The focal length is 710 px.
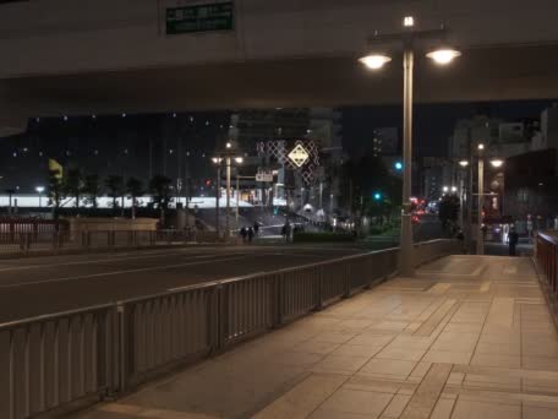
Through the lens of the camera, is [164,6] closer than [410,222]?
No

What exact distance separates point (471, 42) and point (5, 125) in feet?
96.6

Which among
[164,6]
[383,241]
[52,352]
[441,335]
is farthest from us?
[383,241]

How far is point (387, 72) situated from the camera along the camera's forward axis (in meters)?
32.0

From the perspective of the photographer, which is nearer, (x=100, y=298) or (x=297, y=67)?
(x=100, y=298)

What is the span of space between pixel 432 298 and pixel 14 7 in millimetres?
24751

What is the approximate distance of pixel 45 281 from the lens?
19.5 metres

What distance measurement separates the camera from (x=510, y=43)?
1018 inches

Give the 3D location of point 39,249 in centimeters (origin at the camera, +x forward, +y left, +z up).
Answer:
(3100, 1054, -175)

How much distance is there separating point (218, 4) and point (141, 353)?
22.9 meters

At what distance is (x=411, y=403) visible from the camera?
6971mm

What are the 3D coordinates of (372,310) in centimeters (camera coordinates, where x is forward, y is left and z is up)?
(1366, -179, -193)

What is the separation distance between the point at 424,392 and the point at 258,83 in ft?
94.4

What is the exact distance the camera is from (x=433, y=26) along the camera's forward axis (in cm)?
2612

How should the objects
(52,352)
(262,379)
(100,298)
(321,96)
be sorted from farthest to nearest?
(321,96), (100,298), (262,379), (52,352)

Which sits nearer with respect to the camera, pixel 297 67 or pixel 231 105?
pixel 297 67

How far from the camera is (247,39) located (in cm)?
2852

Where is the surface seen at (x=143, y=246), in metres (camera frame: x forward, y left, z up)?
(38.05, 7.28, -2.01)

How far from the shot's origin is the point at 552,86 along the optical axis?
115ft

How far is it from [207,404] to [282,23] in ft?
75.9

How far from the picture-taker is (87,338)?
647 cm

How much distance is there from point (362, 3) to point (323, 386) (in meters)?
21.7

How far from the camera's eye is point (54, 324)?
6031mm
